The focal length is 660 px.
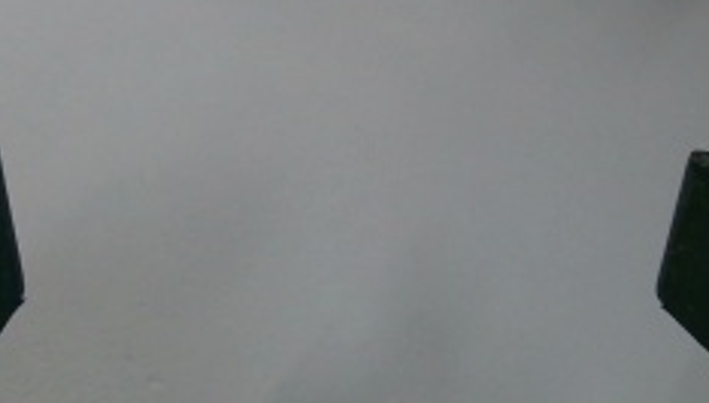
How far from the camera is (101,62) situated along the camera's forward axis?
233 millimetres

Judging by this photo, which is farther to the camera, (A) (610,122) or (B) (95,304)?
(A) (610,122)

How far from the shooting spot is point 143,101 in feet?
0.726

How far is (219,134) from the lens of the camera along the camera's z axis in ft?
0.697

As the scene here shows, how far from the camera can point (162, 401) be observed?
155mm

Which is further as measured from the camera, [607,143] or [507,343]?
[607,143]

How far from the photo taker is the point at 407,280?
0.181m

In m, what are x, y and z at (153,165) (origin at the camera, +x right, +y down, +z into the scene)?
(-0.064, -0.011, 0.203)

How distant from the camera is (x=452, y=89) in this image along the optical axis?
0.233 m

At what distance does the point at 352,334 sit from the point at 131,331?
0.057 meters

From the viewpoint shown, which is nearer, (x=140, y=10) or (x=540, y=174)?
(x=540, y=174)

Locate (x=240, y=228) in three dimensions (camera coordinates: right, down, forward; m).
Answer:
(-0.033, 0.008, 0.189)

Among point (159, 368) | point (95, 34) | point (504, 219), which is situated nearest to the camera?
point (159, 368)

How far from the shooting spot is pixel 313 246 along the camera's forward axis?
187 mm

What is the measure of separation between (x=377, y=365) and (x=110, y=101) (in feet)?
0.425

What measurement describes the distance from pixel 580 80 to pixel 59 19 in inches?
7.82

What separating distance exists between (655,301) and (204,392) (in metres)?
0.120

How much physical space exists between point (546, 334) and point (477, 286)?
0.021m

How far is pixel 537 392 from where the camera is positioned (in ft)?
0.536

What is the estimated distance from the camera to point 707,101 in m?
0.235

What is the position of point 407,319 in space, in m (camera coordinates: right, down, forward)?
(0.013, 0.031, 0.174)

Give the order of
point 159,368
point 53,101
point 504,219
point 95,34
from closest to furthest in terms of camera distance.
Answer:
point 159,368, point 504,219, point 53,101, point 95,34

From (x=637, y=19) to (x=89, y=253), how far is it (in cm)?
22.0
